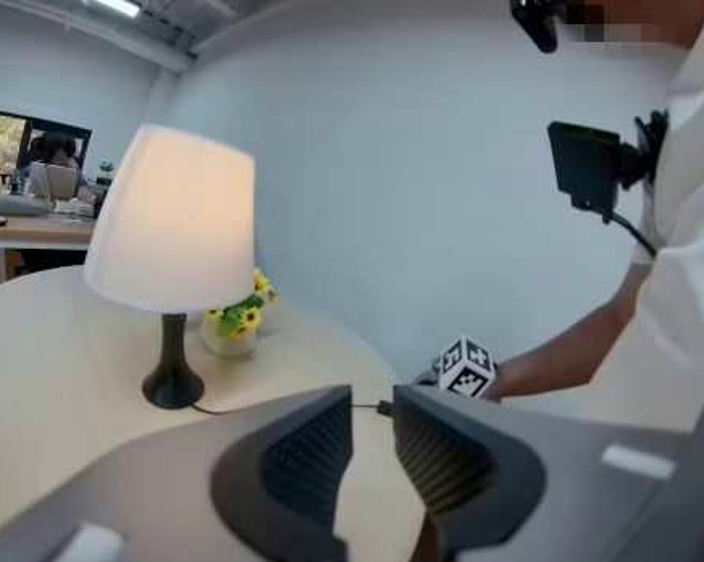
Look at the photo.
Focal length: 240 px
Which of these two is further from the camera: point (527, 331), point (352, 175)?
point (352, 175)

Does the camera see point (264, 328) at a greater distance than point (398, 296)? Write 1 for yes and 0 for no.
0

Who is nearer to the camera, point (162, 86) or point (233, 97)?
point (233, 97)

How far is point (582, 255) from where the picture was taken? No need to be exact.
0.64m

